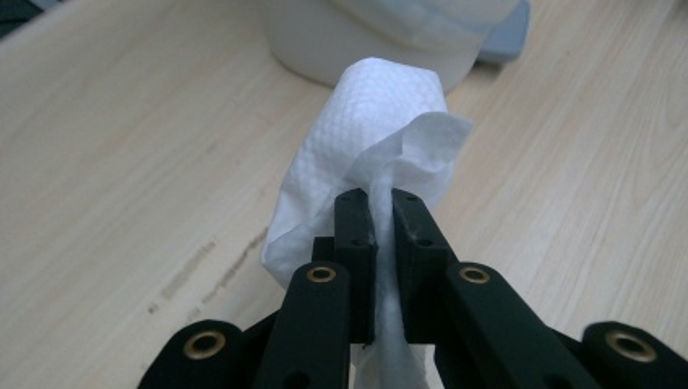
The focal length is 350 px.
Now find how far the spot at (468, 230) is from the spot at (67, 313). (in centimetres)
Looks like 26.4 cm.
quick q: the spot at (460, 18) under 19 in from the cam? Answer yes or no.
yes
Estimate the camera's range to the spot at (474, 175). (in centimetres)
I'd say 25.3 cm.
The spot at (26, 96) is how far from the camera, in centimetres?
Depth: 30.3 cm.
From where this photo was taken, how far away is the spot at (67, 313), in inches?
Its depth is about 8.7 in.
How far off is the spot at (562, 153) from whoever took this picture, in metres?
About 0.260 m from the camera.
